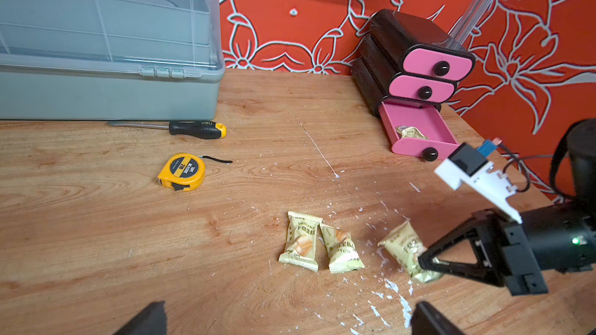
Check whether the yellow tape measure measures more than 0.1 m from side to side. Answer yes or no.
No.

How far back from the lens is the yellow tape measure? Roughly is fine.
0.37 m.

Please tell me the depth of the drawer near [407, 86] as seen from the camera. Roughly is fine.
0.58 m.

